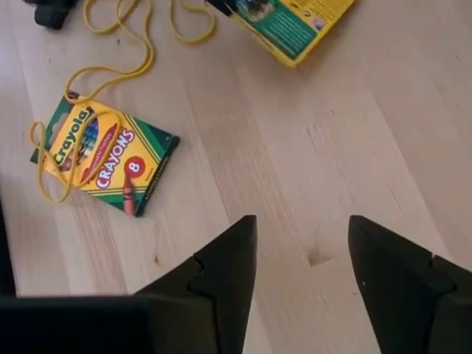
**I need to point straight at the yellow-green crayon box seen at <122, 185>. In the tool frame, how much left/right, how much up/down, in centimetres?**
left 13.4, down 4.0

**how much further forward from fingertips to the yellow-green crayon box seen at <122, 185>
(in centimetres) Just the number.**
13.8

